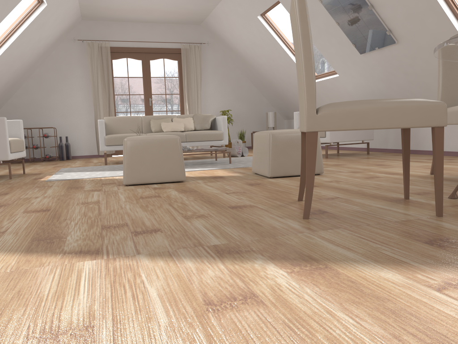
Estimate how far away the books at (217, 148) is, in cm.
509.1
